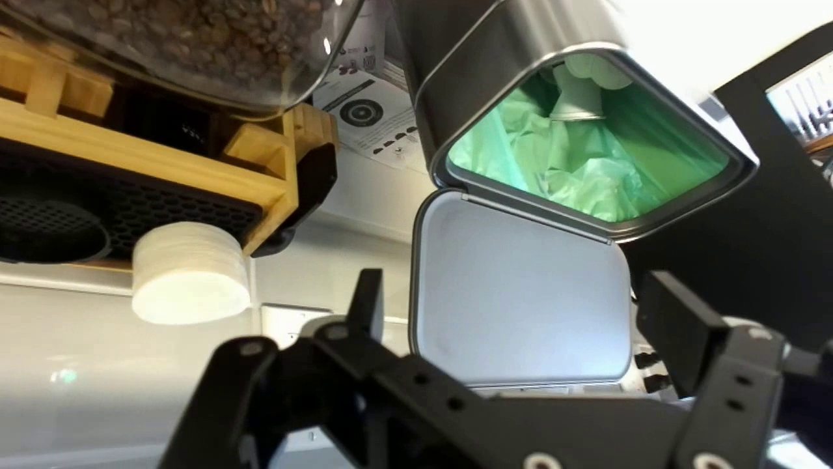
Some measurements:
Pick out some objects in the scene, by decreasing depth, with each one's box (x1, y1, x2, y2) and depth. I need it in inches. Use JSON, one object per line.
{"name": "green plastic bag", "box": [449, 76, 728, 222], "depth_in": 15.7}
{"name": "metal trash bin", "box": [394, 0, 758, 388], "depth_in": 15.5}
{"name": "wooden coffee stand", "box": [0, 30, 338, 255], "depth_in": 12.3}
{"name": "white paper filter stack", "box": [132, 222, 251, 324], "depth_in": 10.8}
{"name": "coffee bean container", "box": [0, 0, 362, 115], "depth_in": 8.8}

